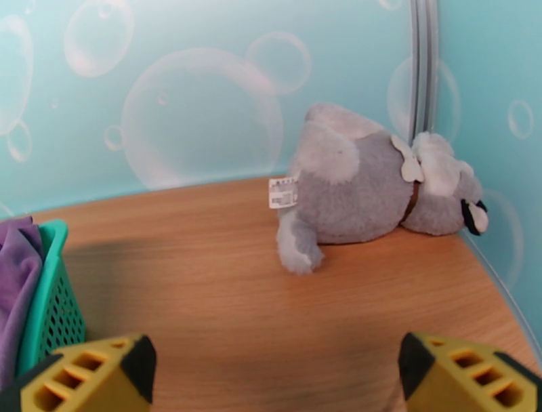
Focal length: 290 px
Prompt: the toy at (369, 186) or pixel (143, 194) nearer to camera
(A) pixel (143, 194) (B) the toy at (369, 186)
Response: (B)

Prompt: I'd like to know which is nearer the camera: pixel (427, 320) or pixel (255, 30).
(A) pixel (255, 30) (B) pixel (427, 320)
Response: (B)

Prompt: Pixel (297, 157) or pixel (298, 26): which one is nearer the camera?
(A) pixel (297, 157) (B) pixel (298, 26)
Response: (A)

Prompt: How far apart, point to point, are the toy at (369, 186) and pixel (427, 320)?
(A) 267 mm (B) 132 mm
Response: (B)

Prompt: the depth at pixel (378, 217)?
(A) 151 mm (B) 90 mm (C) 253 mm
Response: (C)

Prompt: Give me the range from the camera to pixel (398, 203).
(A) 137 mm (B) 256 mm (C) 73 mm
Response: (B)

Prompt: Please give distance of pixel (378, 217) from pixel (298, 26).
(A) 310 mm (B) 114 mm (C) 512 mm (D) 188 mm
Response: (A)

